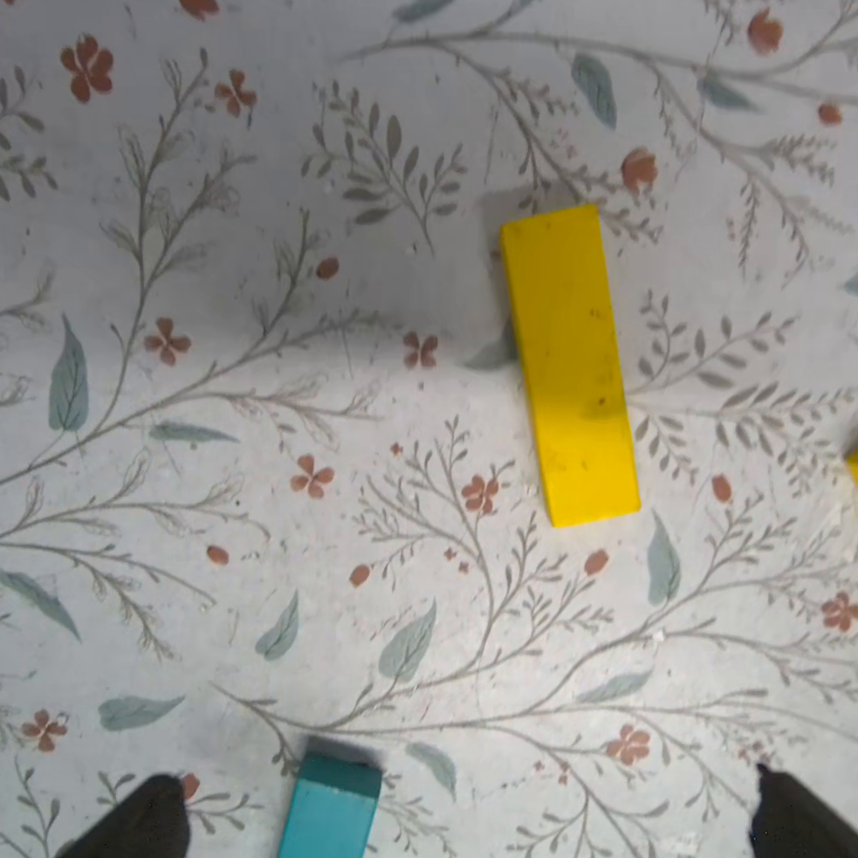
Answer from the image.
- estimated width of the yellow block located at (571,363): 1in.
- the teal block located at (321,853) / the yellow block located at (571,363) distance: 7in.
